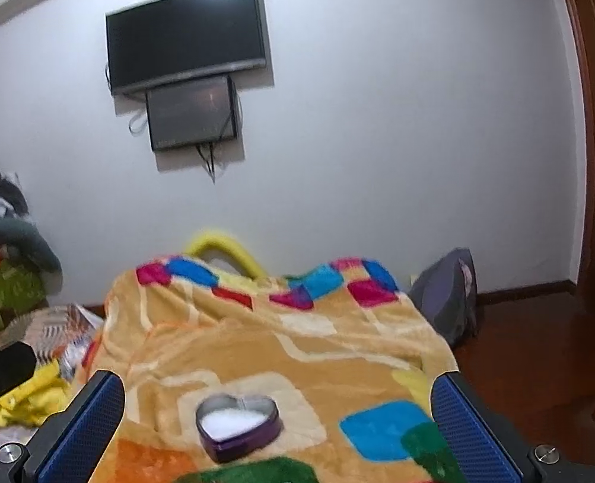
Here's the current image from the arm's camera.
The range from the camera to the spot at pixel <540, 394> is 110.2 centimeters.
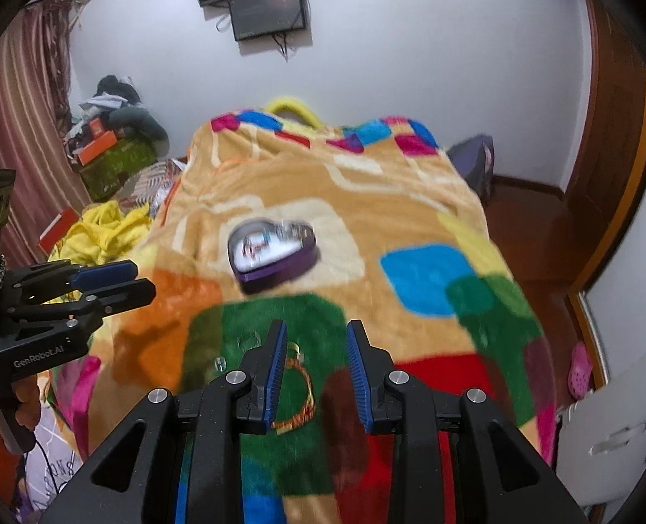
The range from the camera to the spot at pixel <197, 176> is 59.5 centimeters.
